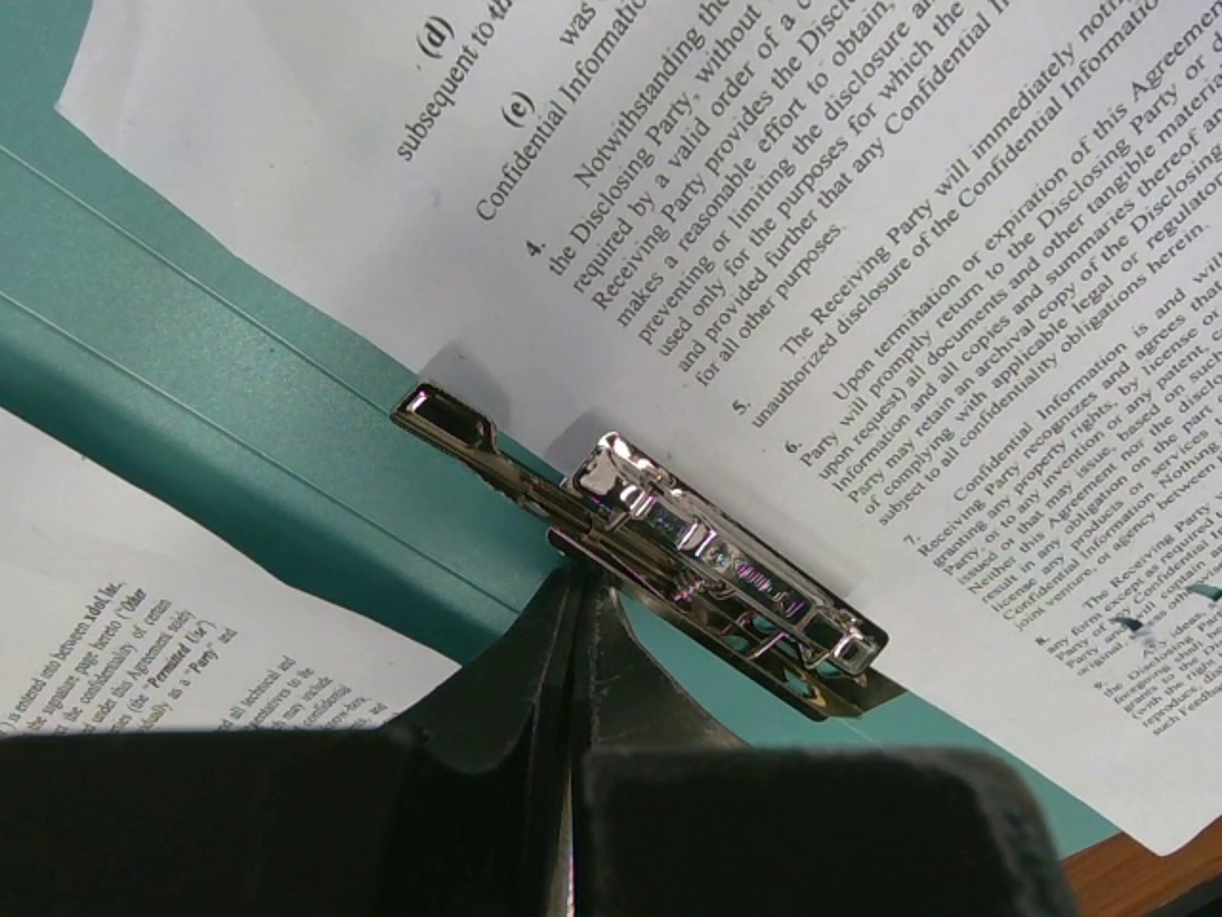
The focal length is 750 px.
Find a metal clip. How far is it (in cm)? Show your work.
Position in the image: (621, 514)
Edges: (622, 585), (691, 491)
Apparent span = sqrt((691 - 622)^2 + (585 - 491)^2) = 117 px
Physical span ≈ 2.1 cm
Depth = focal length * physical span / apparent span = 750 * 2.1 / 117 = 13.5 cm
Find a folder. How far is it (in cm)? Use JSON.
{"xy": [149, 352], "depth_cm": 11.6}
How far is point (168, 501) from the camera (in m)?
0.129
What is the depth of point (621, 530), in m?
0.127
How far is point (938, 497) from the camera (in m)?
0.145
